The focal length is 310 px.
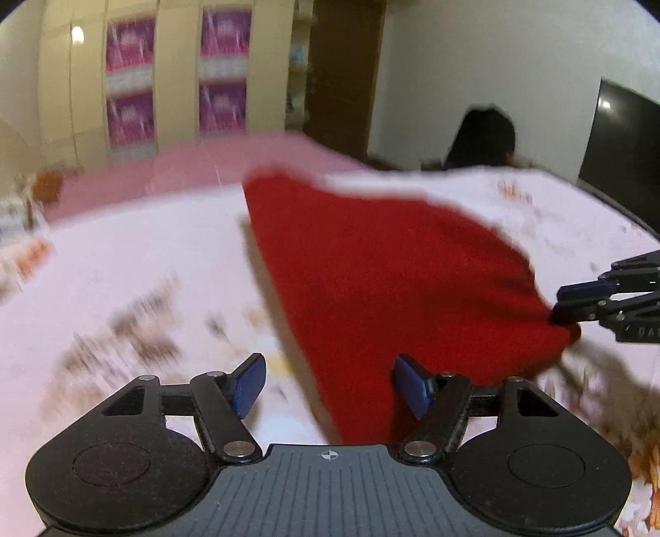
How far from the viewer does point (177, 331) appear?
22.6 centimetres

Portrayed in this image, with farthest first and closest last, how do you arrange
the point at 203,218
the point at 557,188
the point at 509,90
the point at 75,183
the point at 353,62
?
1. the point at 353,62
2. the point at 509,90
3. the point at 75,183
4. the point at 557,188
5. the point at 203,218

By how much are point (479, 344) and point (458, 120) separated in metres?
2.757

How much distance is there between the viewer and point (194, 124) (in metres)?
2.001

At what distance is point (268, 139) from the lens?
170.9 centimetres

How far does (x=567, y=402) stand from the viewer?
0.613ft

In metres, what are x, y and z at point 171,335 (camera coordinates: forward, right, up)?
(0.222, -0.124, -0.037)

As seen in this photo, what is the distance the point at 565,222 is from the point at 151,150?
2.534 metres

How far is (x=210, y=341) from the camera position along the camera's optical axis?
224 mm

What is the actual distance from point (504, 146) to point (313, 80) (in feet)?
6.252

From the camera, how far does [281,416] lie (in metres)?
0.181

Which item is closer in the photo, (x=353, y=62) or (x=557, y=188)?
(x=557, y=188)

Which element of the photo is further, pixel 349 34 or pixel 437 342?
pixel 349 34

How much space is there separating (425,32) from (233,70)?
6.017 feet

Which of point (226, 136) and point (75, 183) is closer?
point (75, 183)

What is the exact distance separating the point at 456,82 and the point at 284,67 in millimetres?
1472

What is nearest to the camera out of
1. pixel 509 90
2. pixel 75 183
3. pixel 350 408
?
pixel 350 408

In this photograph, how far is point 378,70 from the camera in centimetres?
275.6

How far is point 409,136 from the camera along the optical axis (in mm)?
2843

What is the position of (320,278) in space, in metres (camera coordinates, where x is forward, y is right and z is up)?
(0.187, -0.005, 0.006)

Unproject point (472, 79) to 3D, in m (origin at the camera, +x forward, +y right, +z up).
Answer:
(1.927, 1.190, 1.726)

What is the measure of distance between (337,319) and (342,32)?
3342 millimetres

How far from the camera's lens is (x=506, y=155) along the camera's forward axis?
181.6cm
